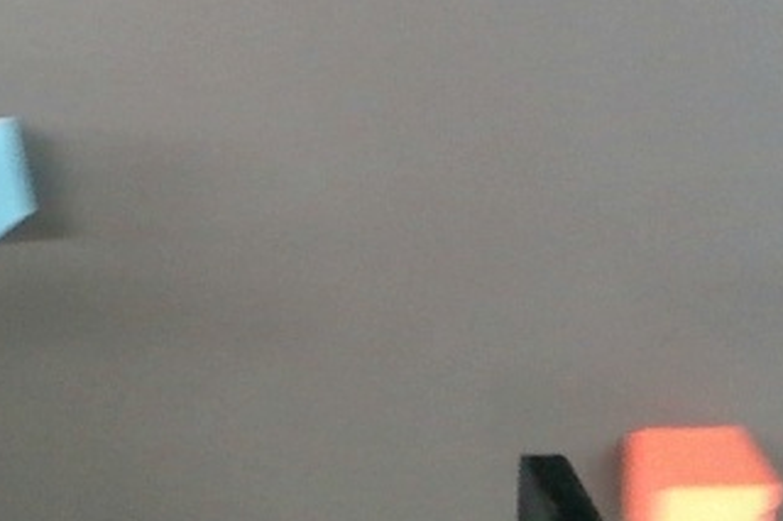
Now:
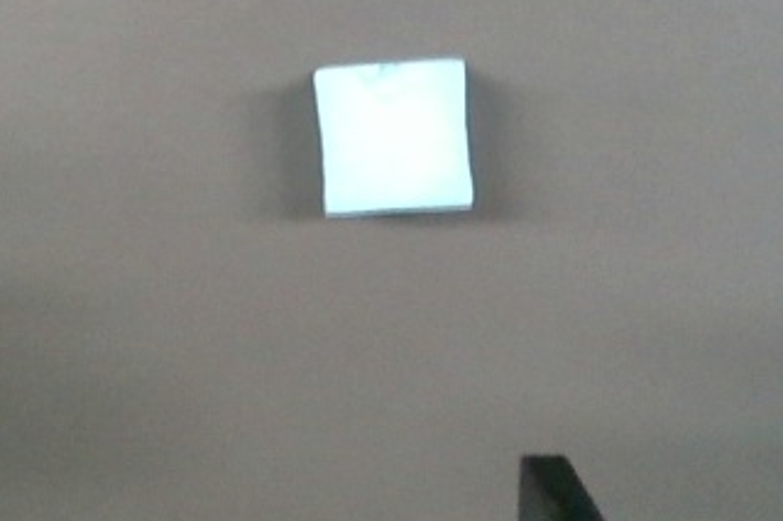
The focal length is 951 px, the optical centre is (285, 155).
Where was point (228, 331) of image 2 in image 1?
out of view
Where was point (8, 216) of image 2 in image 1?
out of view
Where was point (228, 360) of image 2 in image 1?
out of view
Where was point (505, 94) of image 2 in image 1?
[43, 148]
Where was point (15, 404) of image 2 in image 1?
out of view
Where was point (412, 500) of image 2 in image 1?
[22, 450]
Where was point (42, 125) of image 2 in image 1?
out of view
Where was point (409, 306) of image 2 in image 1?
out of view
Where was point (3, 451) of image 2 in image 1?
out of view
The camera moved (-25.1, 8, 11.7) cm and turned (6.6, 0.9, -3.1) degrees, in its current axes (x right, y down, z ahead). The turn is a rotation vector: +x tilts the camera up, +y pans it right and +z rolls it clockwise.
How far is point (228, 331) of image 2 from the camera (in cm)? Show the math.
Match in image 1: out of view, so can't triangulate
Depth by eye: about 45.5 cm
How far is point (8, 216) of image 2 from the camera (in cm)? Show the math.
Match in image 1: out of view, so can't triangulate
Depth by eye: about 45.5 cm
